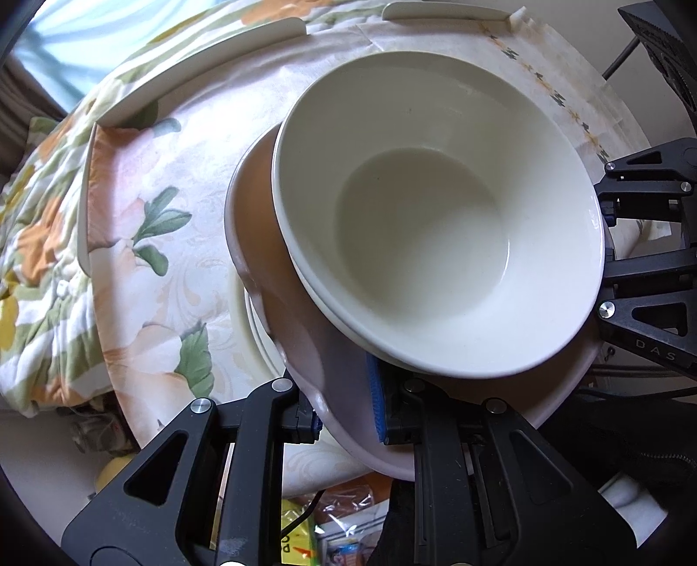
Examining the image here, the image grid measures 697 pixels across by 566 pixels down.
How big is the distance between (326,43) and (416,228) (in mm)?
259

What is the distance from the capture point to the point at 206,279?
16.5cm

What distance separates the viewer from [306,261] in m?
0.064

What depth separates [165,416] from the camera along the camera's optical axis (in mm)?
138

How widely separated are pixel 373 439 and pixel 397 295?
0.058 meters

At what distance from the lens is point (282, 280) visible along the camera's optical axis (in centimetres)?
9.0

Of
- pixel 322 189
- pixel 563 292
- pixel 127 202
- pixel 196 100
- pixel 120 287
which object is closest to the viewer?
pixel 563 292

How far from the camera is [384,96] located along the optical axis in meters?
0.097

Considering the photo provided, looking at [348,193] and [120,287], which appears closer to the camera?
[348,193]

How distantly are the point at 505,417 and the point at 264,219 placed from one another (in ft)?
0.337

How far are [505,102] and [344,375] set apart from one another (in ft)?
0.422

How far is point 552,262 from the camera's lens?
0.082 m

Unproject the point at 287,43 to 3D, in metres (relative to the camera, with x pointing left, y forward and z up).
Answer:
(0.068, 0.217, 0.249)

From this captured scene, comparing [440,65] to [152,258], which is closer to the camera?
[440,65]

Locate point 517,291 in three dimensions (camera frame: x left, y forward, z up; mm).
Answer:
(-69, 94, -10)

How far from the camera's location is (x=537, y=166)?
0.090 m

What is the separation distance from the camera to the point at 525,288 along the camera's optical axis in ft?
0.298

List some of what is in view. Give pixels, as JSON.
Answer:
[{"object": "white plate", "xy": [257, 331]}]
